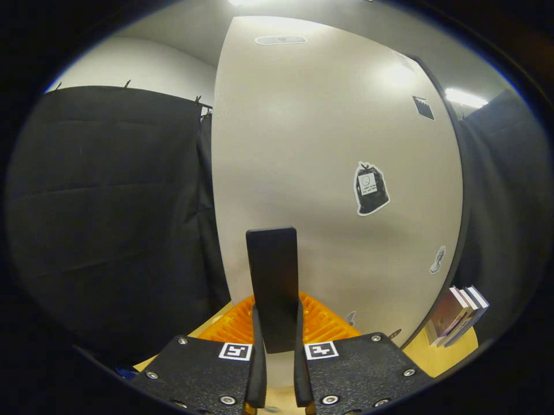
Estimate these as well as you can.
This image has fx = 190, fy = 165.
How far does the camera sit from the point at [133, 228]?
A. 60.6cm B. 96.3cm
A. 60.6cm

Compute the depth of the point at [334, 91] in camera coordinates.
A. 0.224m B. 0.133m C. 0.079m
B. 0.133m

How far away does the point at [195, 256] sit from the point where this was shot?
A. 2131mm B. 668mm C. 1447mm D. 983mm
D. 983mm

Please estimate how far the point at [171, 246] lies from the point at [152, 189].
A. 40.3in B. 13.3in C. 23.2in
B. 13.3in

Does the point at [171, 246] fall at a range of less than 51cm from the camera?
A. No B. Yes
A. No

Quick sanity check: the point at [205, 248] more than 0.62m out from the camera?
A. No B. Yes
B. Yes

